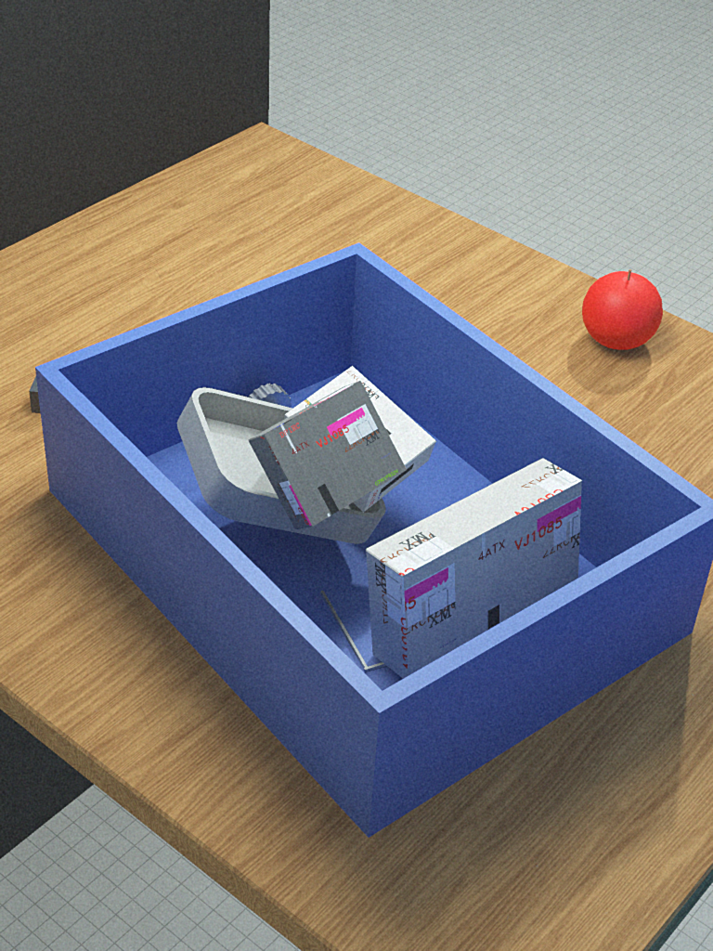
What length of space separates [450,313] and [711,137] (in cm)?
249.0

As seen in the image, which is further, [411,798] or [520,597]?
[520,597]

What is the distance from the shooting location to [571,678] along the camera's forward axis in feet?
3.288

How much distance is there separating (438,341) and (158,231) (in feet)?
1.317

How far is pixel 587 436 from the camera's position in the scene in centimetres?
108.0

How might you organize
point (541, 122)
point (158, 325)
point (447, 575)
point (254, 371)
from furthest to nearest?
point (541, 122) → point (254, 371) → point (158, 325) → point (447, 575)

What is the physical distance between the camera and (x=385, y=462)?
1041 millimetres

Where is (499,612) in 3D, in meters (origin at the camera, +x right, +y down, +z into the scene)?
(0.101, 0.097, 1.061)

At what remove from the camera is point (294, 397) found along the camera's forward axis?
1.271 m

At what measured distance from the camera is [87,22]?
1.377 m

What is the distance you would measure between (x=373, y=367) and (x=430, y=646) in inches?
12.81

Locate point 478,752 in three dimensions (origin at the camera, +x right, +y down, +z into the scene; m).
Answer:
(0.079, 0.180, 0.975)

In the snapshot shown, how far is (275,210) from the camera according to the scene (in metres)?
1.502

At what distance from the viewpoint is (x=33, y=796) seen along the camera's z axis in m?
1.906

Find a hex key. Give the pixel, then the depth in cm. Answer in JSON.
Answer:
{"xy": [349, 638], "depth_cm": 106.1}

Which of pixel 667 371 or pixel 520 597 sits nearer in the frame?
pixel 520 597

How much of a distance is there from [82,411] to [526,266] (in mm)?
550

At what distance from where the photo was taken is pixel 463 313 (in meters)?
1.381
